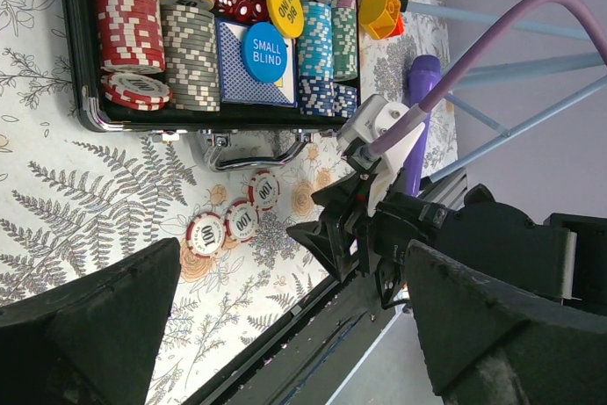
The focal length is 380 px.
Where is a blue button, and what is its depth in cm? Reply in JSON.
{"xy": [263, 48], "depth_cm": 32.1}
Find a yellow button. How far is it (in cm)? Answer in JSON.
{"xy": [283, 1], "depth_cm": 33.0}
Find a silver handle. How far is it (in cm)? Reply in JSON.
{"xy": [219, 165], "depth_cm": 32.9}
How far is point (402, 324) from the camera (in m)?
0.627
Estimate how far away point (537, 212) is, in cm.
76.1
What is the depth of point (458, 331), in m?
0.098
